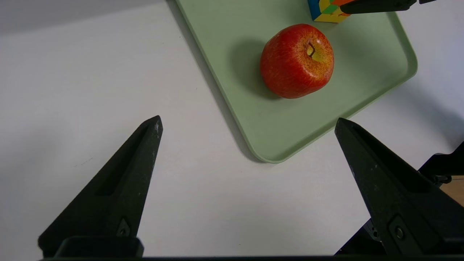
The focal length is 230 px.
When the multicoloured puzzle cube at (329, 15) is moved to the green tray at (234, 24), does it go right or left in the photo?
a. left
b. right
a
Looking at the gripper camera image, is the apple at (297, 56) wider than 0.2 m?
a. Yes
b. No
b
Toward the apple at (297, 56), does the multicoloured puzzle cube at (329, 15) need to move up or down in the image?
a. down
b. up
a
